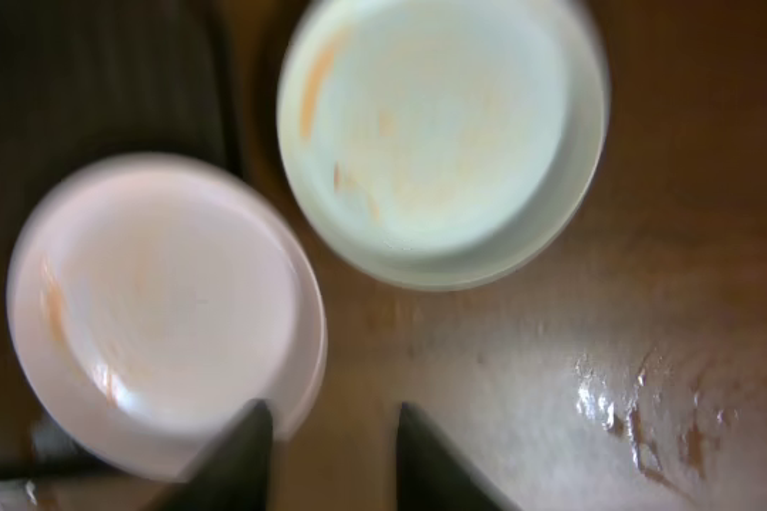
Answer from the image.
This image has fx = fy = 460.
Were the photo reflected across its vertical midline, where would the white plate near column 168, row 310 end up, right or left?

Right.

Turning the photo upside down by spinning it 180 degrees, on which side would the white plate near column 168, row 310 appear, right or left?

Right.

